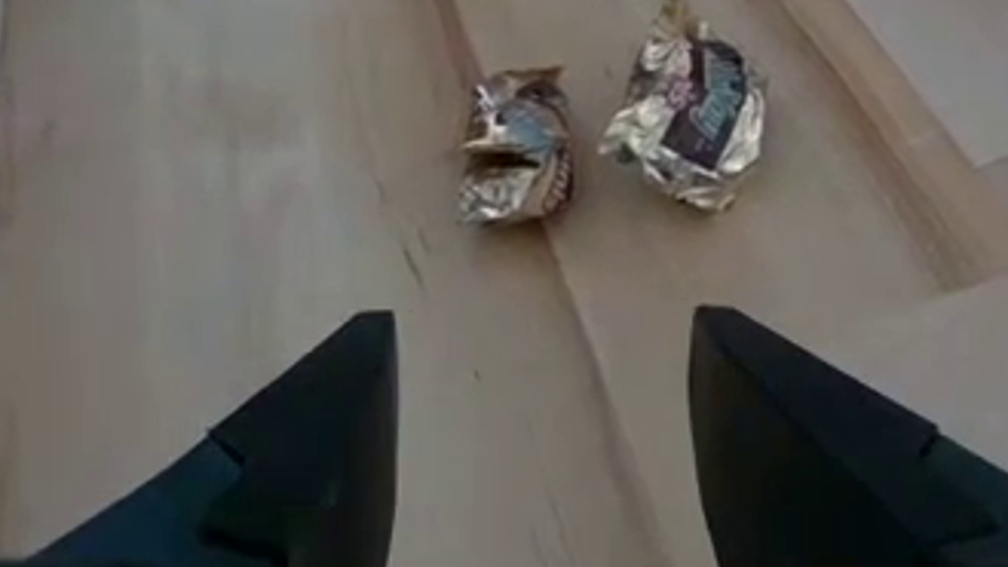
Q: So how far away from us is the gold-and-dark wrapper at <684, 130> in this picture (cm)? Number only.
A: 21.6
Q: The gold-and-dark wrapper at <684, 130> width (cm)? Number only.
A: 3.1
